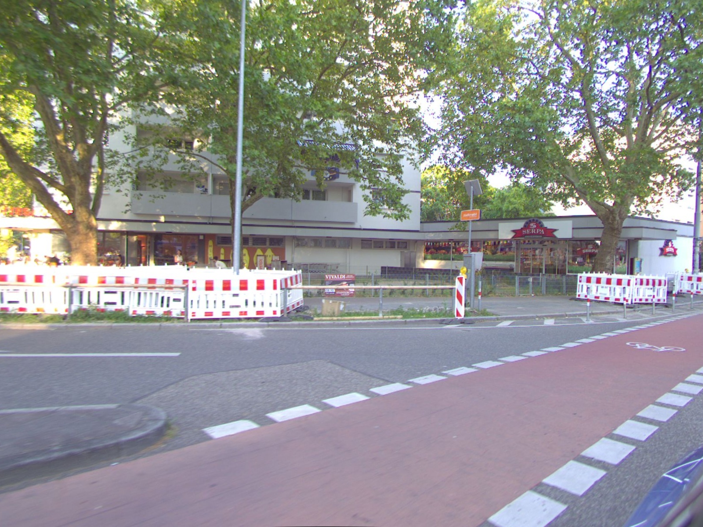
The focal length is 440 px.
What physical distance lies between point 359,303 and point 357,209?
18185 millimetres

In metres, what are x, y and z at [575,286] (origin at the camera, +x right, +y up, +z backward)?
(11.01, -1.10, -22.18)

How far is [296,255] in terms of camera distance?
30.7m

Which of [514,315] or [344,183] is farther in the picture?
[344,183]

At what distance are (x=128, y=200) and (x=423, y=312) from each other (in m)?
22.5

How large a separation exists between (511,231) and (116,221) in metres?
24.3

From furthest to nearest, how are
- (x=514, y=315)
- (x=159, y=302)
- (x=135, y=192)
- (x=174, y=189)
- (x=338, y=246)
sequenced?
(x=338, y=246) > (x=174, y=189) > (x=135, y=192) > (x=159, y=302) > (x=514, y=315)

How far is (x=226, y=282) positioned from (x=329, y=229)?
19539 millimetres

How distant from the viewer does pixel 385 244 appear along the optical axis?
3332 centimetres

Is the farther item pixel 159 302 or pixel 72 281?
pixel 159 302

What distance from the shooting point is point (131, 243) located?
27031 mm

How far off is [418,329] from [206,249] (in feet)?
71.8

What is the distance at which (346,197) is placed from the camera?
33.1 m

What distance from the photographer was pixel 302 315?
35.2ft

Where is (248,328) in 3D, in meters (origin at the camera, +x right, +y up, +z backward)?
(-2.25, -1.36, -9.38)

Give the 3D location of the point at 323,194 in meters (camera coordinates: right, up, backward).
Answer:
(-2.18, 5.05, -33.00)

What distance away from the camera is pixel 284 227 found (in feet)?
93.3

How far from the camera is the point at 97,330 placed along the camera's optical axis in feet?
28.3

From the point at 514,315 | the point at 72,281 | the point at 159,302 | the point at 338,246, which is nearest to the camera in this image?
the point at 72,281

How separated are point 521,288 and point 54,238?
1109 inches

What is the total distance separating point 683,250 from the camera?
32467 millimetres

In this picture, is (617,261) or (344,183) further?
(344,183)

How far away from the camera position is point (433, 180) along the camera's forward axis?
245ft
